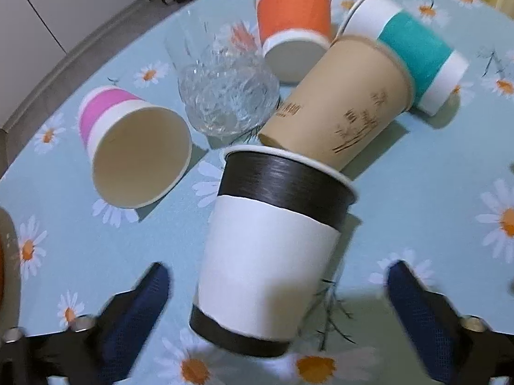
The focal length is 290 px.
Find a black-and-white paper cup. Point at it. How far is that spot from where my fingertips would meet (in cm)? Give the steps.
Where the fingertips would meet: pixel (279, 262), depth: about 13.1 cm
Black-and-white paper cup: pixel (280, 206), depth: about 11.8 cm
Ahead = object depth - fingertip depth = 11.8 - 13.1 = -1.3 cm
Right of the fingertips: about 0.0 cm
Down from the fingertips: about -2.7 cm
Total distance = sqrt(ahead^2 + right^2 + down^2) = sqrt((-1.3)^2 + 0.0^2 + (-2.7)^2) = 3.0 cm
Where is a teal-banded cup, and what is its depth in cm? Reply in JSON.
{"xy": [435, 66], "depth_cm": 16.3}
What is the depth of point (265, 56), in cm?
19.9
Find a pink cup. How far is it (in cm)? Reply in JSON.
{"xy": [138, 143], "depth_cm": 16.2}
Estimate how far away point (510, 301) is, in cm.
14.1
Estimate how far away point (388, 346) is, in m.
0.145
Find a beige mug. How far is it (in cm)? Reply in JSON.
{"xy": [360, 85], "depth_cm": 15.0}
